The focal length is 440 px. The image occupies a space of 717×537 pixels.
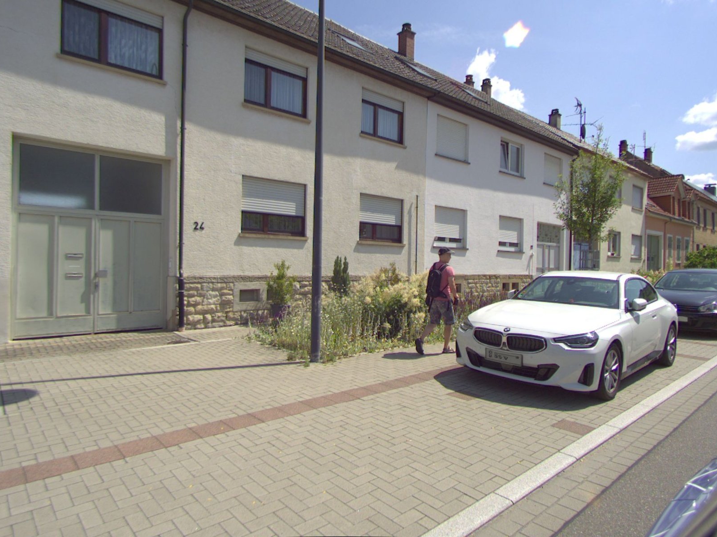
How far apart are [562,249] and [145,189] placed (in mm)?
17766

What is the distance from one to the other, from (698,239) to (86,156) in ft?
136

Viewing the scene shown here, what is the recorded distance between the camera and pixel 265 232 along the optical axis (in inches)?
418

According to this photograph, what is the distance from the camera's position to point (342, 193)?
12010mm

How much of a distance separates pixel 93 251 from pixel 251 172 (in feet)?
12.1

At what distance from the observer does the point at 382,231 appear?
13834mm

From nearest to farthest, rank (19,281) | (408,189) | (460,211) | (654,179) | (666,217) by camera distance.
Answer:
(19,281) → (408,189) → (460,211) → (666,217) → (654,179)

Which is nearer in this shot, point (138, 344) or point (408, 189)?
point (138, 344)

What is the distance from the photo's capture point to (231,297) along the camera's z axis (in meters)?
9.87

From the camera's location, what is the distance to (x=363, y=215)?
498 inches

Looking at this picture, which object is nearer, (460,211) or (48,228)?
(48,228)

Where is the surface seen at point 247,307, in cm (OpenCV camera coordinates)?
(-256, 86, 1017)

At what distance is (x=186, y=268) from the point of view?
366 inches

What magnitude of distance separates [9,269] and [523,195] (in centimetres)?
1678

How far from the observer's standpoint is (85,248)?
8287 mm

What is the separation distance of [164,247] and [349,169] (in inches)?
209

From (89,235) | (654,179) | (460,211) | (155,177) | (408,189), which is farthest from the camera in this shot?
(654,179)

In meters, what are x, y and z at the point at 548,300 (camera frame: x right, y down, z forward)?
(2.57, 0.42, 6.14)

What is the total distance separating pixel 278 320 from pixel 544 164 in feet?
49.7

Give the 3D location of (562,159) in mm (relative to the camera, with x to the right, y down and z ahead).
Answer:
(9215, -4745, 20464)

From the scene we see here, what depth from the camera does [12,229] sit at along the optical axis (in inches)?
296

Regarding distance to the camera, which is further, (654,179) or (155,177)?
(654,179)

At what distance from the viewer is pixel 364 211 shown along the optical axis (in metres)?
12.7
